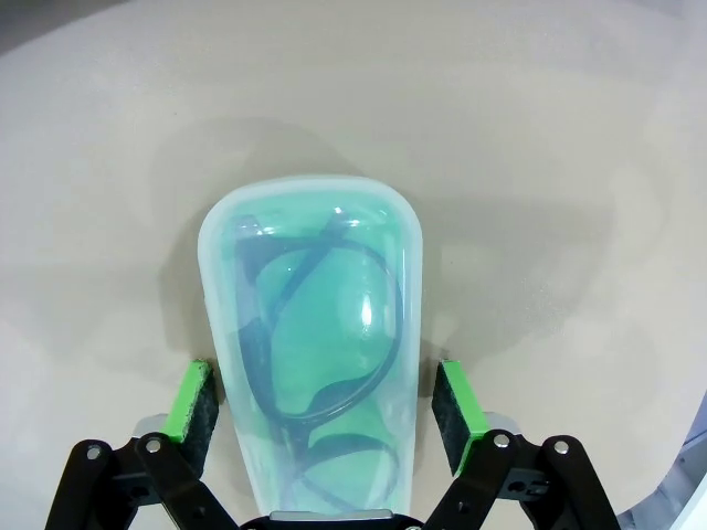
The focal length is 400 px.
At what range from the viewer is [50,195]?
109mm

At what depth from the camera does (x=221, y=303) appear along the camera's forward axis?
109 millimetres

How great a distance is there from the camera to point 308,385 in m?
0.12

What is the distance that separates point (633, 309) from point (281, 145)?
16.3cm

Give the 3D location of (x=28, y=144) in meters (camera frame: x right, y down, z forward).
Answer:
(-0.115, -0.046, 0.101)

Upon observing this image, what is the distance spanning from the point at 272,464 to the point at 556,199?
0.445ft

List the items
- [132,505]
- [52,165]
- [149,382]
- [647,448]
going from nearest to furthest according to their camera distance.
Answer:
[132,505] < [52,165] < [149,382] < [647,448]

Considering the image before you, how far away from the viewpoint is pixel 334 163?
0.12 m

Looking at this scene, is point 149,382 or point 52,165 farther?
point 149,382

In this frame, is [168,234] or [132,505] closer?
[132,505]

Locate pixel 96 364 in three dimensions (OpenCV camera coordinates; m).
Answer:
(-0.102, 0.036, 0.132)

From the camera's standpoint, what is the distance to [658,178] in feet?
0.43

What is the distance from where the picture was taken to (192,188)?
0.377 ft

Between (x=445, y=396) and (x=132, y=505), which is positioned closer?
(x=132, y=505)

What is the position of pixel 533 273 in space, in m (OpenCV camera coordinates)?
(0.066, 0.000, 0.137)

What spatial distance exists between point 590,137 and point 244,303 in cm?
13.1

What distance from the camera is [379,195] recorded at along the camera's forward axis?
0.366 ft

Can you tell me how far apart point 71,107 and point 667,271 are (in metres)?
0.25

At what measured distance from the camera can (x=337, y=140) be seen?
11.5cm

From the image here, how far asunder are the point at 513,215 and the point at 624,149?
0.06 m

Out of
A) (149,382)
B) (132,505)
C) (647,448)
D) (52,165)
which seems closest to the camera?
(132,505)

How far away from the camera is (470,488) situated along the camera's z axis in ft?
0.25

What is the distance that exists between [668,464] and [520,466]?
256 millimetres
